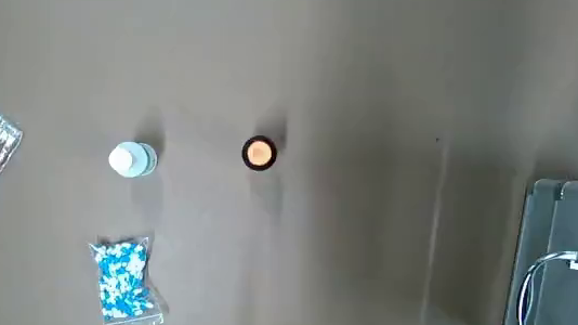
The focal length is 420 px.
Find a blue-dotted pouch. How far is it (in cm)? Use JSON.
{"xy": [131, 303], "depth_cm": 63.0}
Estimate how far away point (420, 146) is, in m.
0.596
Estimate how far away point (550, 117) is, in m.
0.586
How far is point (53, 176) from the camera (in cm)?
61.1
